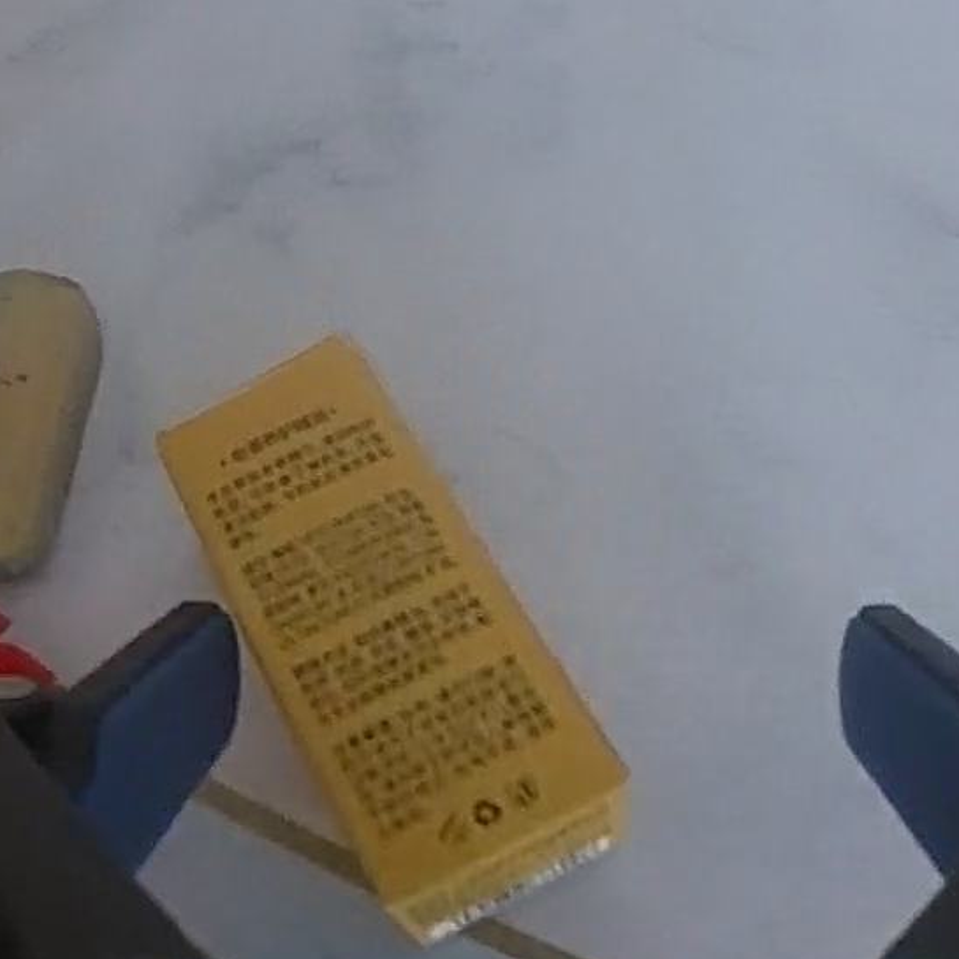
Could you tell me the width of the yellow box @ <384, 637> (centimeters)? 3.1 centimeters.
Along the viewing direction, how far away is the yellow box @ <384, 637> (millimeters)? 149 millimeters.
